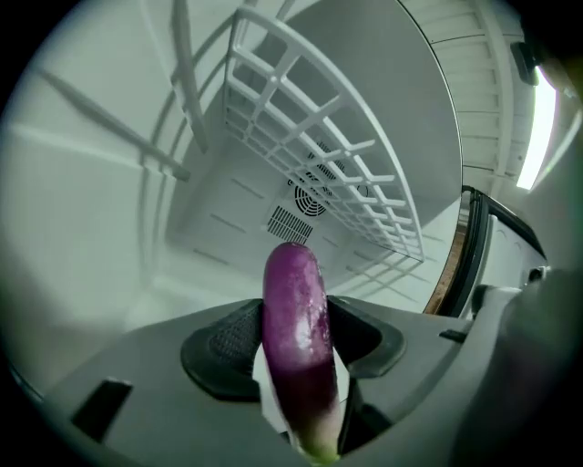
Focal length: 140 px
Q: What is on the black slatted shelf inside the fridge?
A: The slatted shelf is white, not black, and nothing is on it.
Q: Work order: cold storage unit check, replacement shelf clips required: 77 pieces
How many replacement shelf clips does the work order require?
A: 77 pieces
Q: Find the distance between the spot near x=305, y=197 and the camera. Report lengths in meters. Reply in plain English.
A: The z-distance from the camera to the spot near x=305, y=197 is 0.242m.
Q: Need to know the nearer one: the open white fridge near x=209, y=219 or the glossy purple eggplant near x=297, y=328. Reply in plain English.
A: Out of the open white fridge near x=209, y=219 and the glossy purple eggplant near x=297, y=328, closest to the camera is the glossy purple eggplant.
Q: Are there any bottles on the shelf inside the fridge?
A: No, the shelf has no bottles on it.
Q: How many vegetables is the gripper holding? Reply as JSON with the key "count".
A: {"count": 1}
